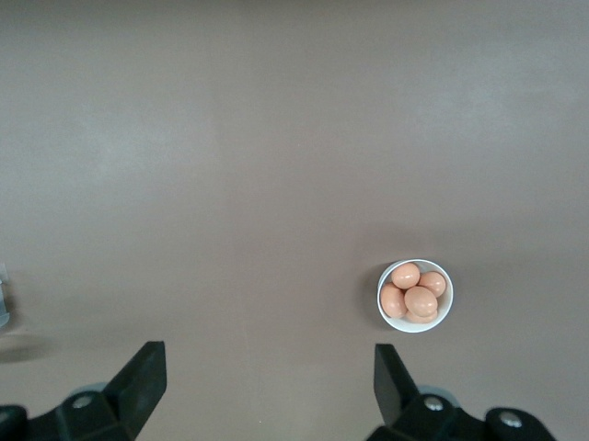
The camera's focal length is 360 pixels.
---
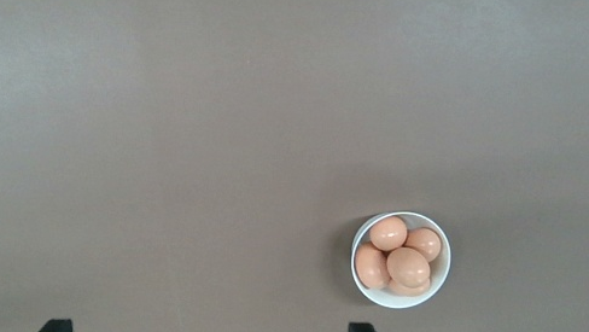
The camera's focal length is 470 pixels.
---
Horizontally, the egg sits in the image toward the right.
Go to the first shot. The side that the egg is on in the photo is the right.
